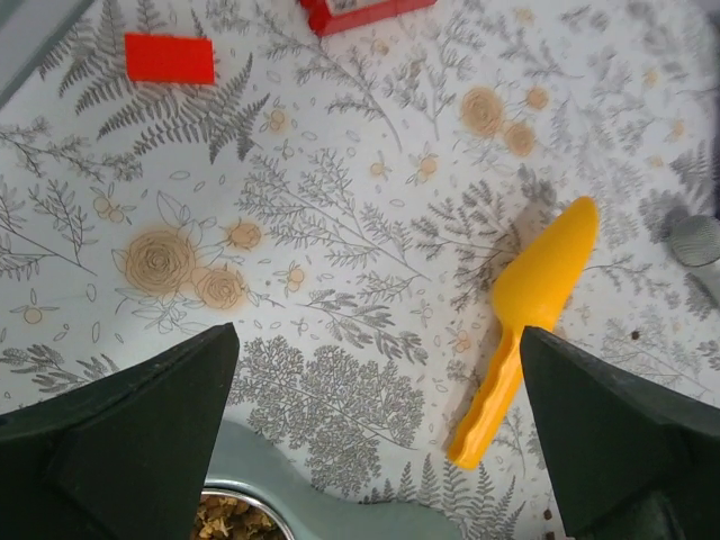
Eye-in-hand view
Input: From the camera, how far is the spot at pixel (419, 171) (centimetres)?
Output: It's roughly 36.9 cm from the lens.
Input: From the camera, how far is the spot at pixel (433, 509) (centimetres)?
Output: It's roughly 38.6 cm from the lens.
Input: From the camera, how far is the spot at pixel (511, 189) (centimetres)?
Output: It's roughly 39.5 cm from the lens.
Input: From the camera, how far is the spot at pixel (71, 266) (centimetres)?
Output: It's roughly 30.1 cm from the lens.
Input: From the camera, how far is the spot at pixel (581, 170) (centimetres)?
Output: It's roughly 41.6 cm from the lens.
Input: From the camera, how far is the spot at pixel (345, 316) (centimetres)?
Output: It's roughly 35.6 cm from the lens.
